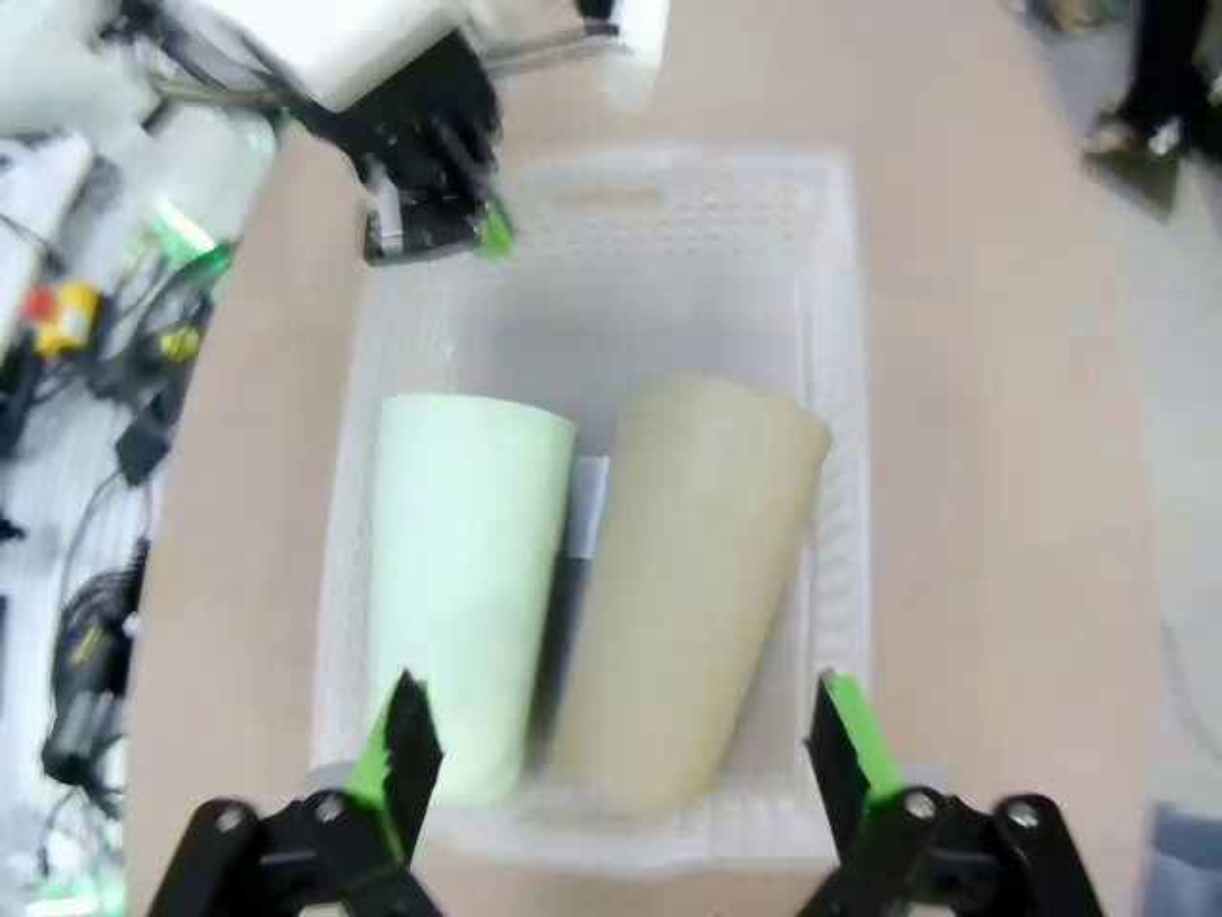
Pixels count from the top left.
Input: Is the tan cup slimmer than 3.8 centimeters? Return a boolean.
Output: false
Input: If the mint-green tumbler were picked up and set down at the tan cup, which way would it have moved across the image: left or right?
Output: right
